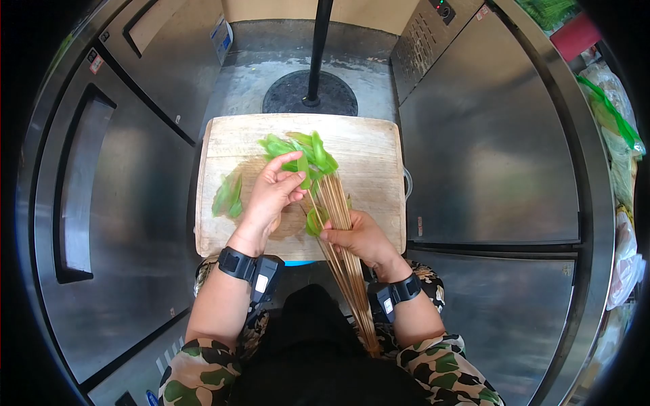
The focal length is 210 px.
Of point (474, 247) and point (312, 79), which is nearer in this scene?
point (474, 247)

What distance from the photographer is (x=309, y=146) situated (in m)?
0.44

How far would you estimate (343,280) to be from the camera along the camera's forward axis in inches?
13.27

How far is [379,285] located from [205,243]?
36.7cm

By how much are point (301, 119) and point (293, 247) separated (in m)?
0.29

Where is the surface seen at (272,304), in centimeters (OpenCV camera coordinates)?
(-24.1, 37.8, 73.1)

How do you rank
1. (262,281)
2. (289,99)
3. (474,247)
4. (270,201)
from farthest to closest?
(289,99), (474,247), (270,201), (262,281)

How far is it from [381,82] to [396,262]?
1025 millimetres

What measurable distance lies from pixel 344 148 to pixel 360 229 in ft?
0.76

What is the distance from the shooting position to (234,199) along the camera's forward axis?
405mm

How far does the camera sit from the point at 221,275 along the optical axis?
0.791ft

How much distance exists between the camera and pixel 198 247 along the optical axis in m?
0.39

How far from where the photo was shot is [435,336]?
0.866 ft

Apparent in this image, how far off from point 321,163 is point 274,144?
11.0cm

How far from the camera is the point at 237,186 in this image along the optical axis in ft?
1.36

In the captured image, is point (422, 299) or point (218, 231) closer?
point (422, 299)

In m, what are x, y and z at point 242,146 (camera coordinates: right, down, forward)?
(-0.206, -0.140, 0.428)

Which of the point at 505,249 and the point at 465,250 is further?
the point at 465,250

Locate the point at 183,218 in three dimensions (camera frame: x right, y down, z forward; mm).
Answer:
(-488, 34, 552)

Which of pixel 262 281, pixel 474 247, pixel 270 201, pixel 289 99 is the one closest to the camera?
pixel 262 281

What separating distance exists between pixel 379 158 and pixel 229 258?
0.39 meters

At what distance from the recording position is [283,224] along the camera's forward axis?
42.8 cm

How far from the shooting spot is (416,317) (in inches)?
11.07
